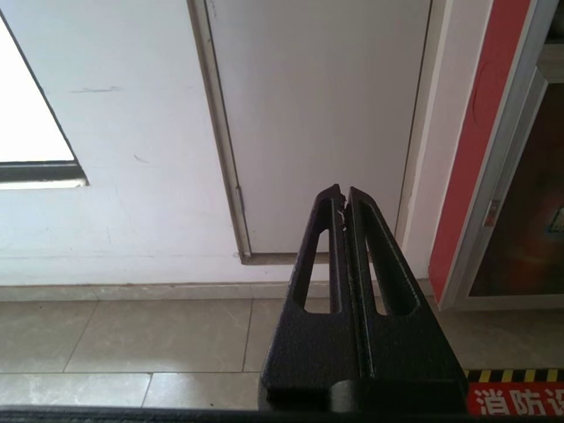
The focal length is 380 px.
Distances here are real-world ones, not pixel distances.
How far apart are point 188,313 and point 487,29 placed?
1304mm

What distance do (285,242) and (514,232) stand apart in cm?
72.2

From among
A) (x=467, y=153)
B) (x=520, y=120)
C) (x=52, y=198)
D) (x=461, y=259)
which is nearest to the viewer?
(x=520, y=120)

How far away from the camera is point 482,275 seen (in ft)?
3.598

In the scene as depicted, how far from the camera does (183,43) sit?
92.0 cm

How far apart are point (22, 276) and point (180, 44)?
115.1 cm

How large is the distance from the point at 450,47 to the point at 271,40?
422 millimetres

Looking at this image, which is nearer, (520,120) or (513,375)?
(520,120)

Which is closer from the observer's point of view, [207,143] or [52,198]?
[207,143]

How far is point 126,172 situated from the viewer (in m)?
1.174

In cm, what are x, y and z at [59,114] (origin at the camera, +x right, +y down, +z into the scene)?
(-59.1, -25.7, 106.3)

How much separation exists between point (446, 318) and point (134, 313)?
1156mm

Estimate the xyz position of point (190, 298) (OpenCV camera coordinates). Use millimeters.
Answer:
(-355, 340, 1518)

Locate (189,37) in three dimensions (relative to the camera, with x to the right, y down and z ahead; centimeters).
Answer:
(-21.4, -40.4, 91.1)

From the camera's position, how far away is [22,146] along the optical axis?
3.997ft

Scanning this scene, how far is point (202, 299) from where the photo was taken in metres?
1.513

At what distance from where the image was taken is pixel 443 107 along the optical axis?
0.958m

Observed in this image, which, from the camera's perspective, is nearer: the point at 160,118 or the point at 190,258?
the point at 160,118

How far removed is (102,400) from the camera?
4.077 feet

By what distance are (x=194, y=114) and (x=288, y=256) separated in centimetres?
61.1

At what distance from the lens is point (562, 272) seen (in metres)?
1.075

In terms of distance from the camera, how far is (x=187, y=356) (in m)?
1.334

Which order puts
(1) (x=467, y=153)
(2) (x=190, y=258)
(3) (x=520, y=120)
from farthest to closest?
1. (2) (x=190, y=258)
2. (1) (x=467, y=153)
3. (3) (x=520, y=120)
